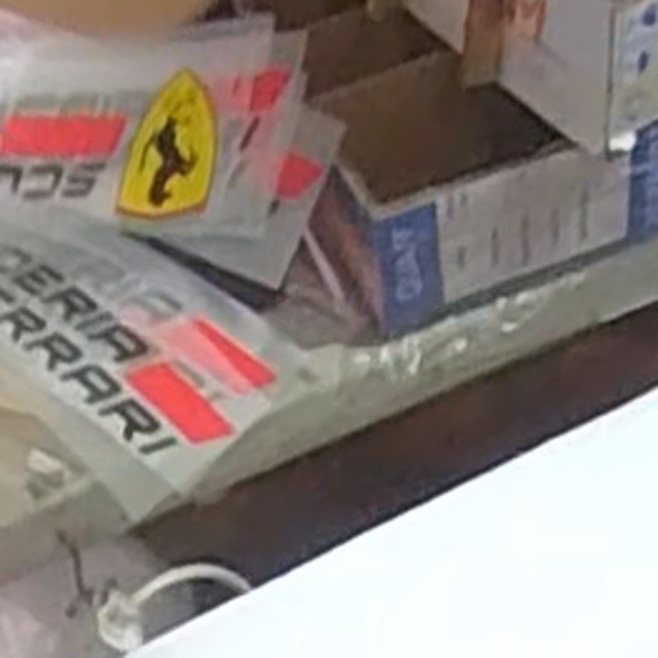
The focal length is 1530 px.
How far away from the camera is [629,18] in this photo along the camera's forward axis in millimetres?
617

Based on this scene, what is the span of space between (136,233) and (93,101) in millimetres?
83

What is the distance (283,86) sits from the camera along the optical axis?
722 millimetres

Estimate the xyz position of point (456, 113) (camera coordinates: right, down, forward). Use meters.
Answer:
(0.061, -0.102, 0.741)

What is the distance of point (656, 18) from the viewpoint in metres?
0.62

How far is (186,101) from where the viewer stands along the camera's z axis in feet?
2.45

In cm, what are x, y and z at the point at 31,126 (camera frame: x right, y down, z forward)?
(-15.0, -10.2, 80.5)

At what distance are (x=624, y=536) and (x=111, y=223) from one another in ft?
1.16

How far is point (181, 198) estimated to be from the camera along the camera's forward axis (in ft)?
2.41

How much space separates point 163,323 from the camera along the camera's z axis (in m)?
0.73

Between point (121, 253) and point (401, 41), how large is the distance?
0.549 ft

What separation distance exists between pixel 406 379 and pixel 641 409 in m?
0.24

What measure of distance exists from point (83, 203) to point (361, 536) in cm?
36.0

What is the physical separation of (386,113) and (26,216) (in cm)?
19.0

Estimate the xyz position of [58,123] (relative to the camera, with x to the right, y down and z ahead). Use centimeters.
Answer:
(-13.6, -10.2, 80.1)

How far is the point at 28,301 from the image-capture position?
741 mm

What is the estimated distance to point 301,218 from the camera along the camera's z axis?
0.71 m

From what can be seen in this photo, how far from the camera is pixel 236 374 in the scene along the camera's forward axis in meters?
0.72
